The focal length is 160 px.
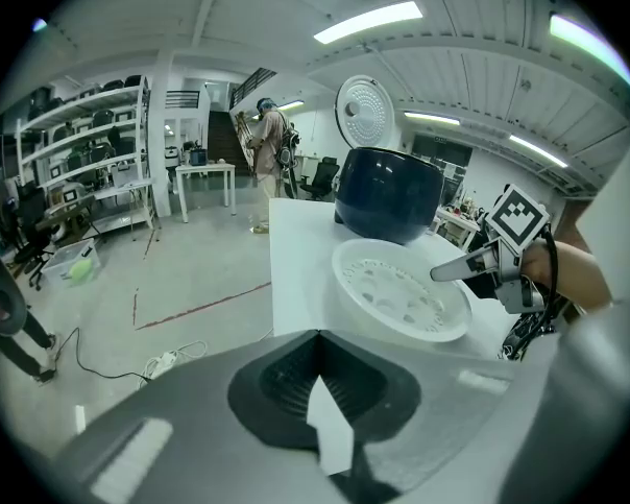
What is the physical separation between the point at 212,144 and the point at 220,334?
221.57 inches

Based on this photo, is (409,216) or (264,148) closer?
(409,216)

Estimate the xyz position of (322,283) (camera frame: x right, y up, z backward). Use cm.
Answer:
(1.2, -4.7, -23.2)

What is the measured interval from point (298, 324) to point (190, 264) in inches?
60.63

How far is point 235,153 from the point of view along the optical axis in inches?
176.02

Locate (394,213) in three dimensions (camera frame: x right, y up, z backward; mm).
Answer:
(174, 85, -318)

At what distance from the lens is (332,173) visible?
118.80 inches

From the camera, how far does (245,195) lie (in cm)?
302.1

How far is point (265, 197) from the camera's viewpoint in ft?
5.54

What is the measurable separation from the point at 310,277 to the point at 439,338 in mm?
184

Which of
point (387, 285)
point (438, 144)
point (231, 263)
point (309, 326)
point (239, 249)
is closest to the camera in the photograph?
point (309, 326)

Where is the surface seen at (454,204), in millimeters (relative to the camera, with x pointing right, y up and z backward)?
(2343, 814, -2082)

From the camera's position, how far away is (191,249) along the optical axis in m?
1.40

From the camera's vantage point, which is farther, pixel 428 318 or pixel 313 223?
pixel 313 223

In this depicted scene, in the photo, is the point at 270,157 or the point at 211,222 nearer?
the point at 270,157

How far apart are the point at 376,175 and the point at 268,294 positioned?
107.4cm

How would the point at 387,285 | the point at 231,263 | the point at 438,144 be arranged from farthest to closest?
the point at 438,144
the point at 231,263
the point at 387,285

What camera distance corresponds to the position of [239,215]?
2.33m

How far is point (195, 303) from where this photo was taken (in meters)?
0.92

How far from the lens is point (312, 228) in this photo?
411mm

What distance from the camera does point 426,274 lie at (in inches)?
9.55

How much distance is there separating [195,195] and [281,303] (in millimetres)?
3140

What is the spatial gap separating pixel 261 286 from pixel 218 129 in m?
5.82
